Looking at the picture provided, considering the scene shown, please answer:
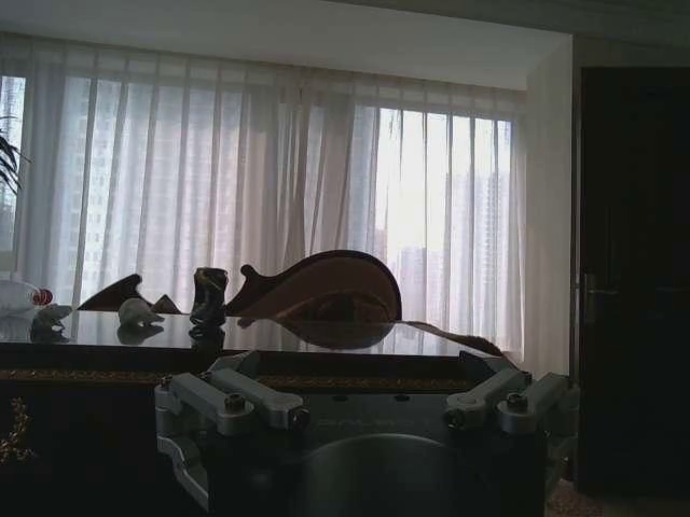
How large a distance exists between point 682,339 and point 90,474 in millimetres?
2379

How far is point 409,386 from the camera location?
1.702ft

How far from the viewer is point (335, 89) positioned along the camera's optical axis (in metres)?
2.98

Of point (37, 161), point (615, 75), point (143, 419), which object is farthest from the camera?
point (37, 161)

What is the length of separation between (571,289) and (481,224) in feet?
3.58

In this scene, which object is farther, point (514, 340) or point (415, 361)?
point (514, 340)

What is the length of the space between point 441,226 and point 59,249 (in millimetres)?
2534

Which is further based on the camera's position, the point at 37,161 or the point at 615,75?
the point at 37,161

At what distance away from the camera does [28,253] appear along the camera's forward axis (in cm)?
262.9

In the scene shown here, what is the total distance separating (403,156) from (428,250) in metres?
0.69

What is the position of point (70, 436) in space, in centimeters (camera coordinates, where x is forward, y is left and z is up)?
(48.6, 31.3, -20.3)

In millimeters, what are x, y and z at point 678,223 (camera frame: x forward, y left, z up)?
(1974, -1601, 183)

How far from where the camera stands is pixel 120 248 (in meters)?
2.70

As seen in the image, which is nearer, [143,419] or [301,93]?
[143,419]

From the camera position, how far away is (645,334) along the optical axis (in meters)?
1.95

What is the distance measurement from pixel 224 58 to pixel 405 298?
2.05m

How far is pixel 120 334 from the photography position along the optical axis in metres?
0.58

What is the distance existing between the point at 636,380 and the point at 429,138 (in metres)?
1.96

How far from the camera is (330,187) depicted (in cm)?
293.7

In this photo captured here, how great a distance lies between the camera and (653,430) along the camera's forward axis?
1.92 m

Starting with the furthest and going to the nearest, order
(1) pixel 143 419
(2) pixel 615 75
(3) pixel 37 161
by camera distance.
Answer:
(3) pixel 37 161, (2) pixel 615 75, (1) pixel 143 419

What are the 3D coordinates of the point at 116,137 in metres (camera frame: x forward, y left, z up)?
(2.734, 1.455, 0.816)

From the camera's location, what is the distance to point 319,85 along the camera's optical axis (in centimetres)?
296.2
